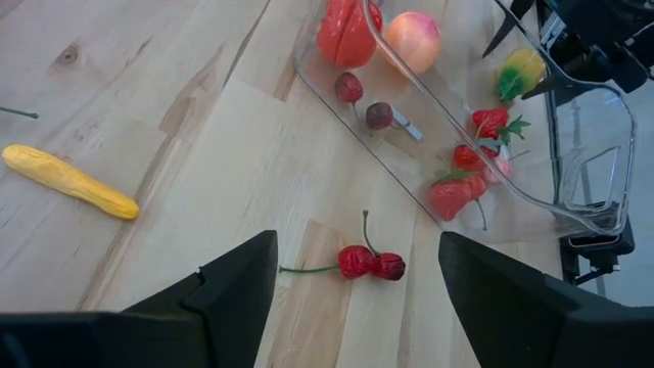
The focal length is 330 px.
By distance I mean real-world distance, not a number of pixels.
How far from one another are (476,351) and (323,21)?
0.240 m

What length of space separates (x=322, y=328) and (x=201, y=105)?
166 mm

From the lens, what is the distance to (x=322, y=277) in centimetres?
22.0

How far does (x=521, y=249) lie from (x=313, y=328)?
22.8 cm

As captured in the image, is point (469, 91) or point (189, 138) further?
point (469, 91)

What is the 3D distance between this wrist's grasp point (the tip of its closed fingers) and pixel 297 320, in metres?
0.117

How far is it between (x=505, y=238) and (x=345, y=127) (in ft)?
0.612

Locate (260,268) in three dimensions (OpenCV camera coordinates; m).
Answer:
(-0.018, 0.021, 0.086)

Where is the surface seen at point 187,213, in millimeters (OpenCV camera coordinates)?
(-84, 15, 196)

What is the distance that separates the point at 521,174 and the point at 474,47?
0.168m

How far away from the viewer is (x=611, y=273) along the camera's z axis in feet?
1.049

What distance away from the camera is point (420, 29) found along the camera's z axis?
0.939 ft

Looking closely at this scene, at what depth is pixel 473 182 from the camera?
0.909 feet

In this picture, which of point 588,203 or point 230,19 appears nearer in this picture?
point 230,19

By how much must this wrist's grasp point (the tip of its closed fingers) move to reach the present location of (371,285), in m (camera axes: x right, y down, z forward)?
(0.019, 0.050, 0.124)

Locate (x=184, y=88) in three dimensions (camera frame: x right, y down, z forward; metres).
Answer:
(-0.097, -0.066, 0.221)

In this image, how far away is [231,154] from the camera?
0.220 metres

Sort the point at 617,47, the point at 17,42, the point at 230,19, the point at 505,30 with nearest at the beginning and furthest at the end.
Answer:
the point at 17,42 → the point at 230,19 → the point at 617,47 → the point at 505,30

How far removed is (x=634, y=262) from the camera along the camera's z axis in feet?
1.155

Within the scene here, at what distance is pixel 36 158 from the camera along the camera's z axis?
163mm

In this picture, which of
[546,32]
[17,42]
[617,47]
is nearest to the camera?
[17,42]

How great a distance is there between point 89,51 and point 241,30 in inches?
4.13

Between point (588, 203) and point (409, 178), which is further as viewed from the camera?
point (588, 203)

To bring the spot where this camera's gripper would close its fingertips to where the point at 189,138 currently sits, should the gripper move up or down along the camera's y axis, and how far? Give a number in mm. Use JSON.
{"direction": "up", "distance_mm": 50}

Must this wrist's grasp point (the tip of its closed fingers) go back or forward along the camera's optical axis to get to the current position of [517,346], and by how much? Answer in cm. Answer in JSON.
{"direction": "back", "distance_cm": 4.0}

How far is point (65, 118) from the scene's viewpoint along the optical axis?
184 mm

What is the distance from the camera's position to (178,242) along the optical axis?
188 mm
